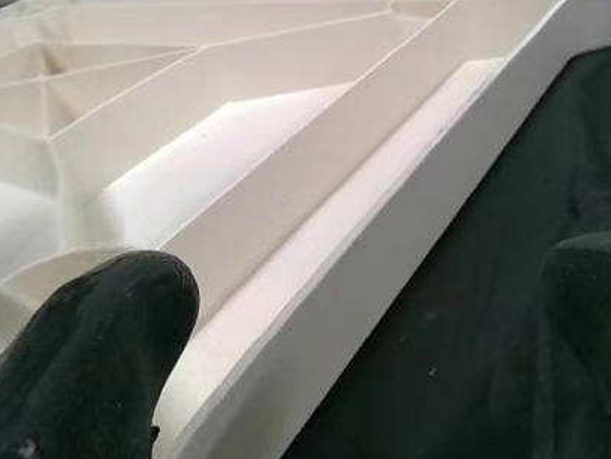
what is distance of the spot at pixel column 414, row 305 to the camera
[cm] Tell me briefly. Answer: Roughly 16.4 centimetres.
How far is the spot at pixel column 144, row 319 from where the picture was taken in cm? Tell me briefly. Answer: Approximately 8.2 centimetres.
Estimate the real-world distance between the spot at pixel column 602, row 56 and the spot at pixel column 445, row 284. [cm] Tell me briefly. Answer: About 15.3 centimetres.
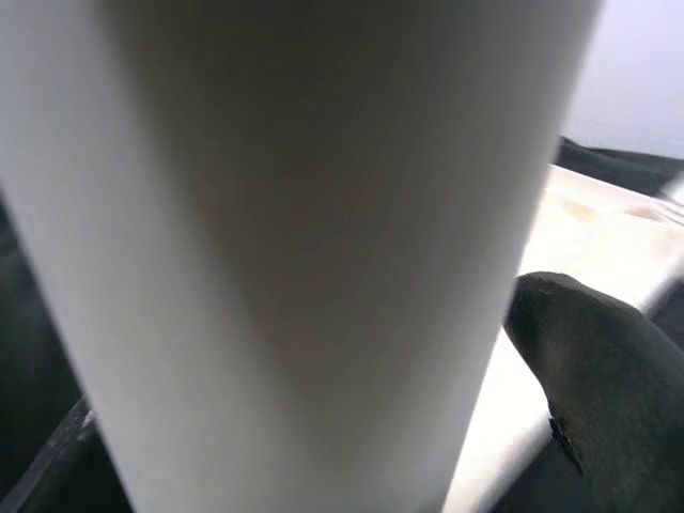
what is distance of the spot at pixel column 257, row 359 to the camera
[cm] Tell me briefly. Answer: Roughly 8.8 centimetres.
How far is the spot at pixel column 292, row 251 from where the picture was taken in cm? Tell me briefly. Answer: Approximately 4.6 centimetres.
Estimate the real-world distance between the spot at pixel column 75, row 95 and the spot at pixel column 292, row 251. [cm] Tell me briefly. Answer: About 3.2 centimetres.
